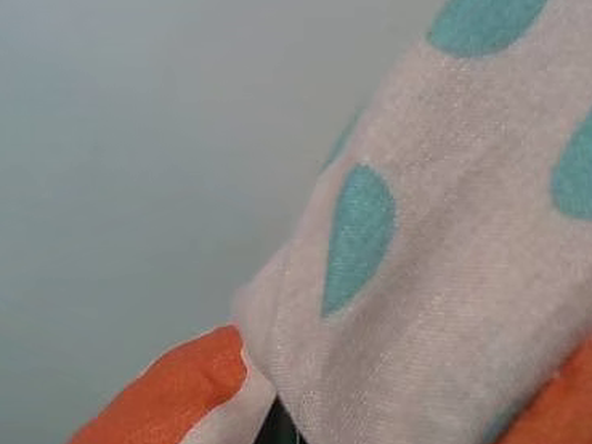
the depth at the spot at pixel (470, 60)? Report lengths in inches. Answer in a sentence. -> Relative to the camera, the spot at pixel (470, 60) sits at a depth of 2.7in.
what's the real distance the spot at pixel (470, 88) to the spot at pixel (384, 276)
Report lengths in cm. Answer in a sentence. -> The real-world distance between the spot at pixel (470, 88) and the spot at pixel (384, 276) is approximately 2.2cm.
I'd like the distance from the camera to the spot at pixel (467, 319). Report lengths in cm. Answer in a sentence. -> In camera coordinates, the spot at pixel (467, 319) has a depth of 6.5cm.
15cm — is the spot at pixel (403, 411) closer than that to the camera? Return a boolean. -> True
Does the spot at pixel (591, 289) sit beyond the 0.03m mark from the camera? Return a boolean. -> True
